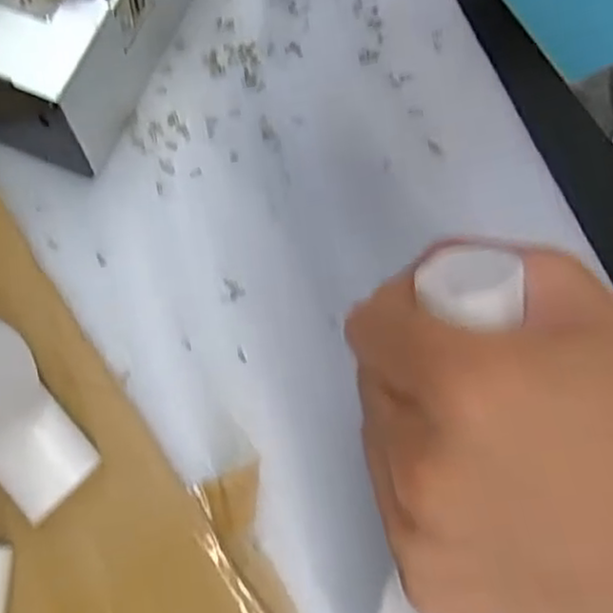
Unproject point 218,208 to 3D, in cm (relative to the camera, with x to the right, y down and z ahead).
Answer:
(-4.2, -4.6, 30.9)

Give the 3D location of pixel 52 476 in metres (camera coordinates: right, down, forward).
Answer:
(-0.094, 0.059, 0.253)

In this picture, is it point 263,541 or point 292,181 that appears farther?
point 292,181

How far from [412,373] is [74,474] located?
0.459 ft

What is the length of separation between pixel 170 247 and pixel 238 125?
67 millimetres

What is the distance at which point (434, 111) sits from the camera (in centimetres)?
32.4

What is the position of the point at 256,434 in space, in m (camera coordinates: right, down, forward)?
(-0.023, 0.048, 0.290)

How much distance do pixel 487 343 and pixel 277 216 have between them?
0.153 m

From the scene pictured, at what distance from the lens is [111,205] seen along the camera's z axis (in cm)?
30.1

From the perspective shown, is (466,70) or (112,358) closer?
(112,358)

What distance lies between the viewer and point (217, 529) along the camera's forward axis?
0.282m

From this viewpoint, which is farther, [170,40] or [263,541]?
[170,40]

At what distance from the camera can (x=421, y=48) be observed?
0.329 meters

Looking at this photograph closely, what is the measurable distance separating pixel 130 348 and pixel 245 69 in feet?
0.472

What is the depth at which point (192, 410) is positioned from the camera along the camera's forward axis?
289 mm

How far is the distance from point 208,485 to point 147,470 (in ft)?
0.082

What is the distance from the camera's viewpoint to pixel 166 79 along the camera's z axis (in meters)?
0.314

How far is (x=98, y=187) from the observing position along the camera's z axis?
302 millimetres

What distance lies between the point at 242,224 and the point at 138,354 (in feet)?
0.242

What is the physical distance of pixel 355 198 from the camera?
0.317 m

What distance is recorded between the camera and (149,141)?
0.308 metres
